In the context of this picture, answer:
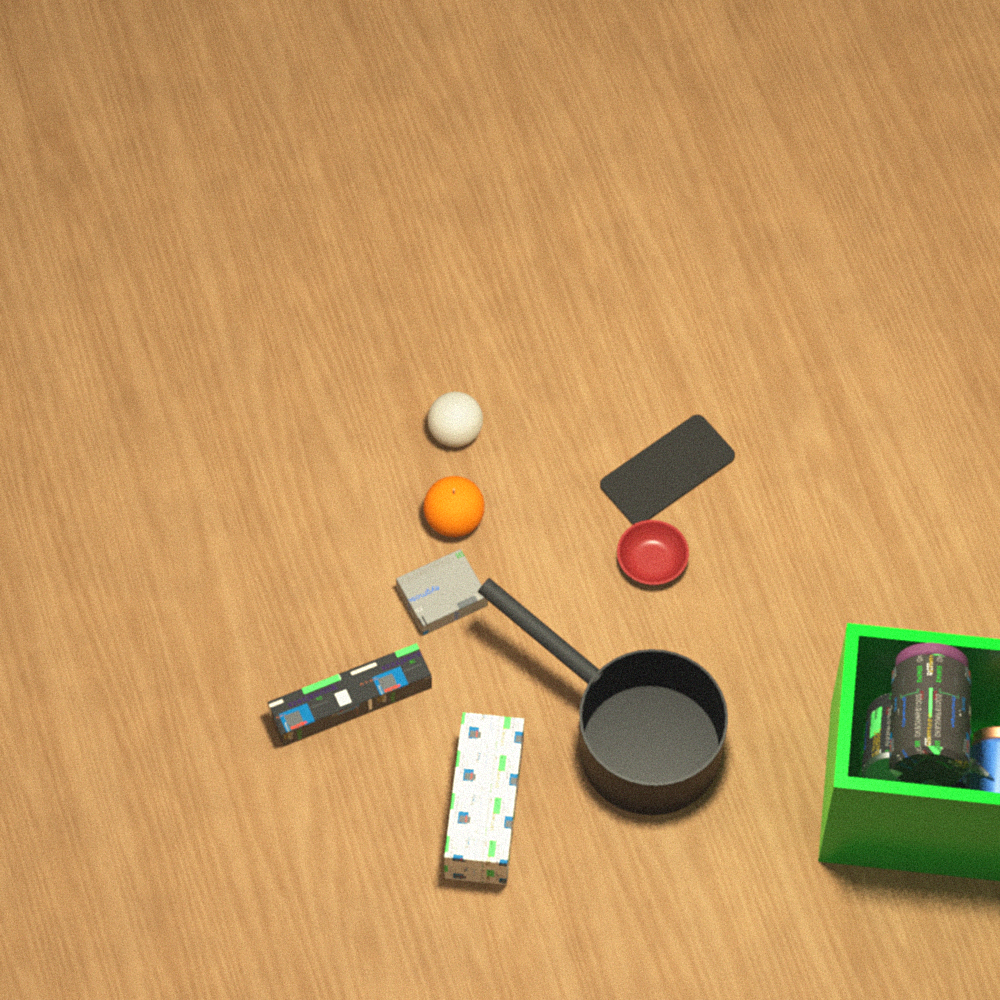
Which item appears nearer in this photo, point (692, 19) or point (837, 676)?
point (837, 676)

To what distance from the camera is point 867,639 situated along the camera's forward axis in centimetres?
423.4

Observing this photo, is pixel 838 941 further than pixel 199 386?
No

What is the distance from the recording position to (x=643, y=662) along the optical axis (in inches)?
172.36

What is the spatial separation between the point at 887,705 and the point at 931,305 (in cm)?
61.9

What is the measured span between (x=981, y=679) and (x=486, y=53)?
3.628 ft

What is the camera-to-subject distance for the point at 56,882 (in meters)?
4.323

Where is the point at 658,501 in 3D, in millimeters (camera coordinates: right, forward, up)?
(190, 4541, -2)

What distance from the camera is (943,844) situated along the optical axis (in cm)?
425.1

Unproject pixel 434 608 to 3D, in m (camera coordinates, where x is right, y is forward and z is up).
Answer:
(-0.077, 4.453, -0.128)

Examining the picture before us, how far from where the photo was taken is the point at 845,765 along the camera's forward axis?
13.631 ft

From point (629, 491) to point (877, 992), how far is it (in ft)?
2.252

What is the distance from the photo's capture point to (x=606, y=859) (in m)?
4.339

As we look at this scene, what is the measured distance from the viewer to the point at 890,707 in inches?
168.62

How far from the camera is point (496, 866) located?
4.276 meters

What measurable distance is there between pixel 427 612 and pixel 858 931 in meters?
0.627

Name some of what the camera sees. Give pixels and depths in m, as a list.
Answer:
- jar (930, 715): 4.153 m
